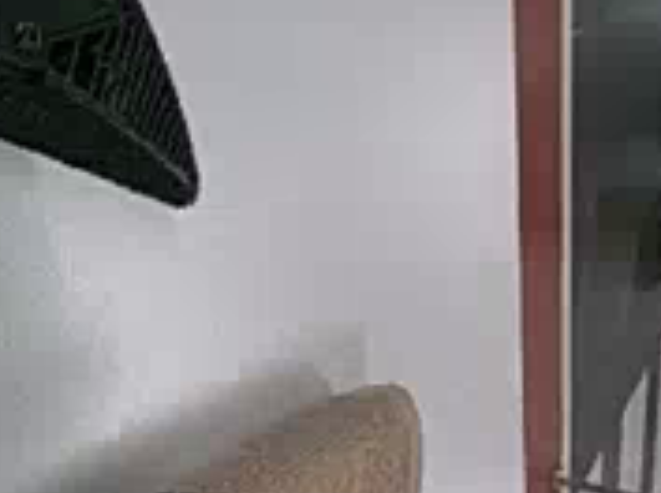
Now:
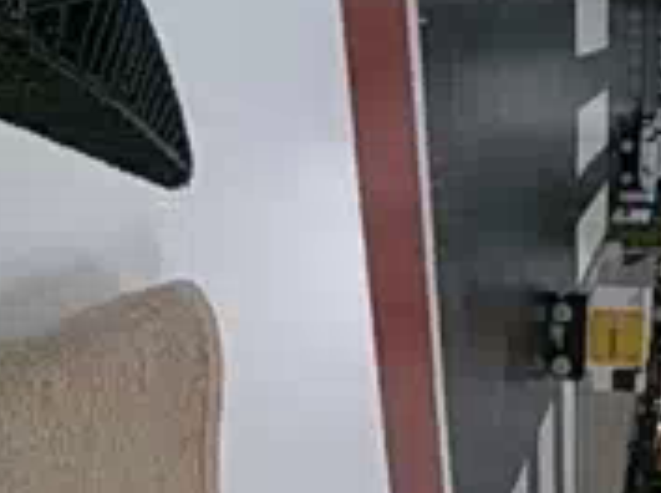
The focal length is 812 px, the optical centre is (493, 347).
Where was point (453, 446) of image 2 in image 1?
[575, 339]
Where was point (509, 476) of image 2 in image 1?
[630, 376]
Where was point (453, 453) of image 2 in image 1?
[574, 347]
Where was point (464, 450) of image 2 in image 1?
[586, 345]
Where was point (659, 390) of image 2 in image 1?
out of view
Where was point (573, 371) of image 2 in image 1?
out of view
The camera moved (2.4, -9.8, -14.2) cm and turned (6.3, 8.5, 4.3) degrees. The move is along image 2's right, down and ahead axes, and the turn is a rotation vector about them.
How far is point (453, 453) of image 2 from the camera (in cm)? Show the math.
Match in image 1: (574, 347)
Lens distortion: small
Without the rotation = (574, 347) rotated by (-6.3, -8.5, -4.3) degrees = (456, 435)
Shift in y = 435 − 453 = -18 px
Pixels from centre = 435 − 347 = 88 px
Depth = (focal length × move down − pixels from centre × move ahead) ÷ shift = (812 × (-9.8) − 88 × (-14.2)) ÷ (-18) = (-7957.6 − (-1249.6)) ÷ (-18) = -6708 ÷ (-18) = 372.7 cm
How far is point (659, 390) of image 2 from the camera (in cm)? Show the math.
Match in image 1: out of view, so can't triangulate
Depth by eye ≈ 1327.4 cm
